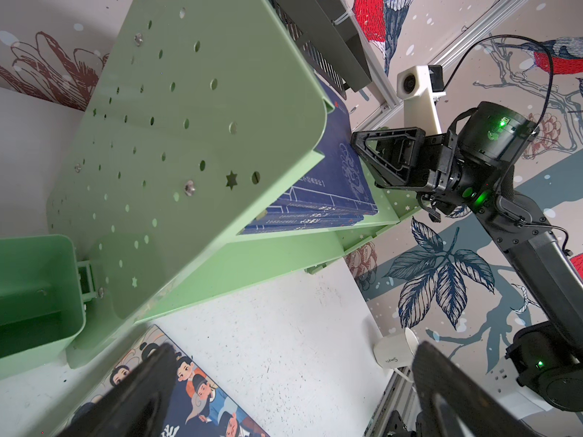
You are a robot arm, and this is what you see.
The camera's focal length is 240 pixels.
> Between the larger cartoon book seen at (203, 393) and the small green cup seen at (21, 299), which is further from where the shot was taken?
The larger cartoon book
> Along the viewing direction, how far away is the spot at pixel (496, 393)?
Roughly 0.407 metres
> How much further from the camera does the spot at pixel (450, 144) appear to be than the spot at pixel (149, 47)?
Roughly 0.095 metres
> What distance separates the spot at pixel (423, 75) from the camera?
Roughly 0.285 metres
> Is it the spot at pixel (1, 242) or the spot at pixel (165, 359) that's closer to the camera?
The spot at pixel (165, 359)
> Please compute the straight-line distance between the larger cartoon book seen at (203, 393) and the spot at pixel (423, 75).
Roughly 0.460 metres
